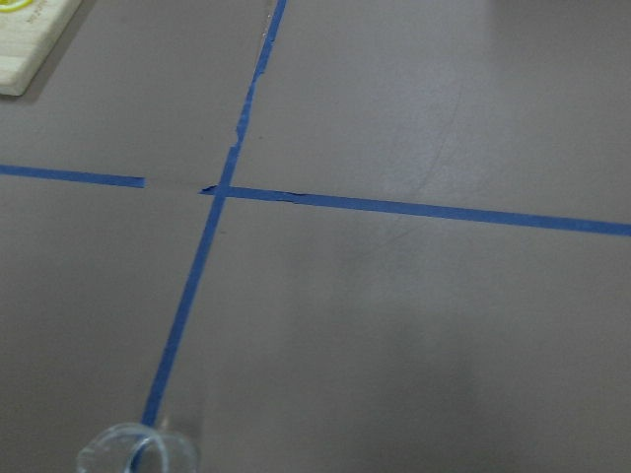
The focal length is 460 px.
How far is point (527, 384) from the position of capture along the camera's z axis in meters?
0.296

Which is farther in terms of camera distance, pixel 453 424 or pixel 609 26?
pixel 609 26

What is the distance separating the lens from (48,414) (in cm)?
31.6

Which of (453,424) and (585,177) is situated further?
(585,177)

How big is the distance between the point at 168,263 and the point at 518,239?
0.879 ft

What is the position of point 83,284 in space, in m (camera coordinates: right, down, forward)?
(-0.183, 0.039, 0.358)

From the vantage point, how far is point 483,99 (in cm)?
39.9

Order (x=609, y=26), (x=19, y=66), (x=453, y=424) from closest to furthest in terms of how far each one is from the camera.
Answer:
(x=453, y=424)
(x=609, y=26)
(x=19, y=66)

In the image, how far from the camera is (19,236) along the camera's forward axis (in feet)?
1.261

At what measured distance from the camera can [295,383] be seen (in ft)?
1.015

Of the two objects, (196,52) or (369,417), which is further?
(196,52)

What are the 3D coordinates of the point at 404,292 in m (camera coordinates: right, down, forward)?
(0.064, 0.041, 0.330)

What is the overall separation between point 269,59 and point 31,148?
0.240 metres

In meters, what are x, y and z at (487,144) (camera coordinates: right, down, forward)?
(0.142, -0.075, 0.378)

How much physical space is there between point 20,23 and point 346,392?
0.503 m

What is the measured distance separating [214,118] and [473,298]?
273 mm

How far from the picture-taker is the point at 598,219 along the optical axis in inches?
13.37

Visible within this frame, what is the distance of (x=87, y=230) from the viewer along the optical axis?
0.380 meters

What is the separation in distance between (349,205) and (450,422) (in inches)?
6.77

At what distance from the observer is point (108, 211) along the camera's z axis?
0.386m

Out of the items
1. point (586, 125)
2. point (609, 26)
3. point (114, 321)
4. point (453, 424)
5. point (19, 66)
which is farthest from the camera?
point (19, 66)

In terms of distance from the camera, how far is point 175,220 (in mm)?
376

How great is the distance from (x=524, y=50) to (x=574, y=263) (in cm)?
21.1
